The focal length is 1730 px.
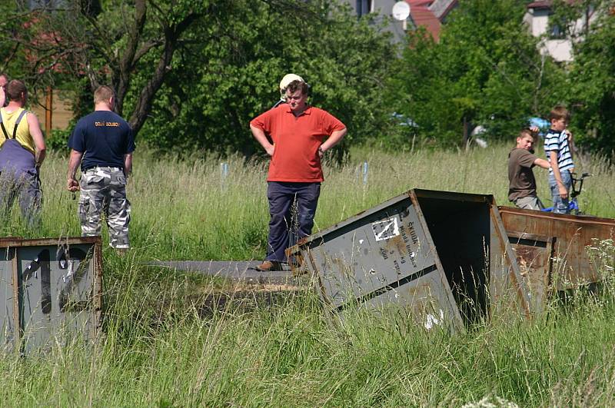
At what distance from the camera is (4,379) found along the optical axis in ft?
29.0

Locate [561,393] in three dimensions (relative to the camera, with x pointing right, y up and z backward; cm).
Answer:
(128, -96, -875)

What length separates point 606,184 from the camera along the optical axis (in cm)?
3044

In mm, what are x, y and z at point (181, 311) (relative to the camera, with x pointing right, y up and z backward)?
(-877, -746, -11990)

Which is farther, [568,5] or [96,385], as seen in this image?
[568,5]

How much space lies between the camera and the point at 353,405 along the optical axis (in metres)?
9.09

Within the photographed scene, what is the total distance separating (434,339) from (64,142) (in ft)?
120

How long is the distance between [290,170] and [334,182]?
412 inches

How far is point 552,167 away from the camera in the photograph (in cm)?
2091

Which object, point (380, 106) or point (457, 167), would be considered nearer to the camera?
point (457, 167)

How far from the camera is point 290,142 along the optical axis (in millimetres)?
16800

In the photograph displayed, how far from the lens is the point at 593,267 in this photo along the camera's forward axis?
13.6 m

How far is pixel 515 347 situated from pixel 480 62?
56.5 metres

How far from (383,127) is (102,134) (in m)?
45.6

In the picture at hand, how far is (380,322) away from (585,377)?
2125 mm

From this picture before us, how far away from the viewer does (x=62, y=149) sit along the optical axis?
4495 cm

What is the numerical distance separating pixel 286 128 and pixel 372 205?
7.83 metres

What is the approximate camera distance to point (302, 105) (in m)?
16.9

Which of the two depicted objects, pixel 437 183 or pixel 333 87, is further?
pixel 333 87

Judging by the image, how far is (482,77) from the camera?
6660 cm

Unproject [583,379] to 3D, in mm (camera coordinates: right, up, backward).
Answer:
(1388, -882, -8708)

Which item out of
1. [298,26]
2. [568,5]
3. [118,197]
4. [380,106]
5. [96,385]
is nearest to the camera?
[96,385]

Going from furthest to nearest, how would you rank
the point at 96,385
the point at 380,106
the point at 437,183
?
1. the point at 380,106
2. the point at 437,183
3. the point at 96,385
